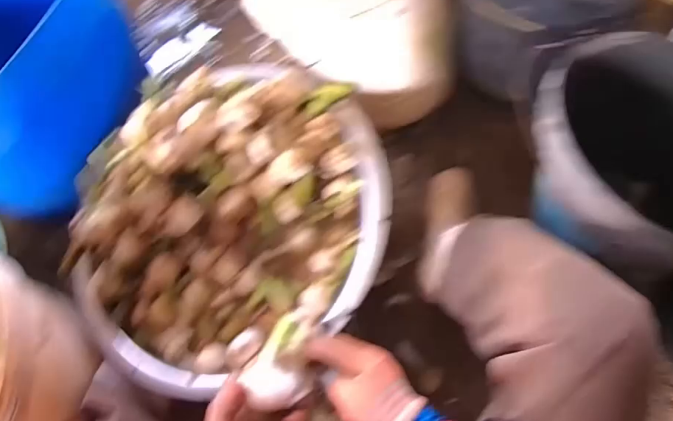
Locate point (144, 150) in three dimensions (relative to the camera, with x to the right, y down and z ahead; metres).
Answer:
(-0.294, -0.086, 0.640)

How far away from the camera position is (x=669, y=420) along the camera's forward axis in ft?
1.839

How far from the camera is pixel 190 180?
671 mm

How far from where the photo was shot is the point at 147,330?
0.678 meters

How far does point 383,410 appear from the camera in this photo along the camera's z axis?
39.1cm

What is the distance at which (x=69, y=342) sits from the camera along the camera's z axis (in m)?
0.571

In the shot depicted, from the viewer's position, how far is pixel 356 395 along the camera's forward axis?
39.8cm

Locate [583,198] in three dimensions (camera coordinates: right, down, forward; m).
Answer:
(0.262, -0.010, 0.431)

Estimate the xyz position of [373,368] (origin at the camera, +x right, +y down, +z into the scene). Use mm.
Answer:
(32, 149, 409)

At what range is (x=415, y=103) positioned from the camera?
2.605 ft

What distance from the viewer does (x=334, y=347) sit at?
16.70 inches

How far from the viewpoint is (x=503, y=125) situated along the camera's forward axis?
843 mm
